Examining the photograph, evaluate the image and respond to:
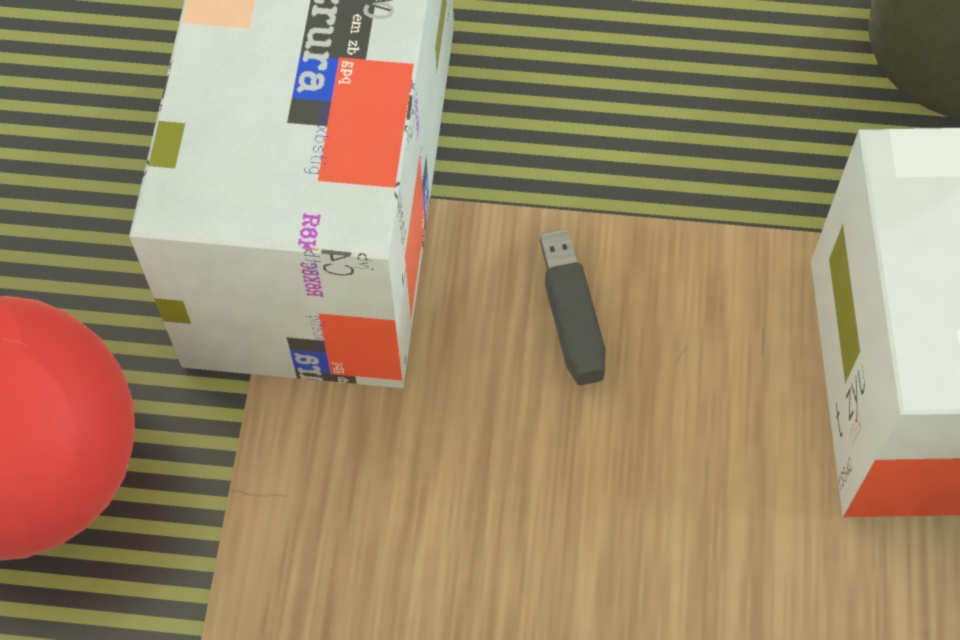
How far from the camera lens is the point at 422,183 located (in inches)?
17.38

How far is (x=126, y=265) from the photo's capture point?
460 mm

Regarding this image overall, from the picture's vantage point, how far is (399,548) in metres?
0.421

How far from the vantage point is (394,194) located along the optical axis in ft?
1.258

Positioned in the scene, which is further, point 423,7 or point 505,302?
point 505,302

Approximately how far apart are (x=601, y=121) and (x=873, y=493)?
14.1 centimetres

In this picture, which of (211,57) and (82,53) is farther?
(82,53)

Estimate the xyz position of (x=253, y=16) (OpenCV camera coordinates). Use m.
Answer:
(-0.057, -0.076, 0.407)

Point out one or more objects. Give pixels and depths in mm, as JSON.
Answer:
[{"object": "box", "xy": [294, 184], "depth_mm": 385}]

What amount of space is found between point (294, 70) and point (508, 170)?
0.305 ft

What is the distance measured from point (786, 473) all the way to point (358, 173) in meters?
0.141

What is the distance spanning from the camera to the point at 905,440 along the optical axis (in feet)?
1.236

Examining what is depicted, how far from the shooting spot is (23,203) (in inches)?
18.47

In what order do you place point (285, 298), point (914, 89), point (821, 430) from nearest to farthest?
point (285, 298) < point (821, 430) < point (914, 89)

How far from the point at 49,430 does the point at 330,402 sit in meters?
0.086

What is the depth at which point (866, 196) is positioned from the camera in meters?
0.391

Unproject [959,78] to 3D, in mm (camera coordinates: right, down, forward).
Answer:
(136, -69, 460)

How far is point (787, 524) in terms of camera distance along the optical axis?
42.3 cm
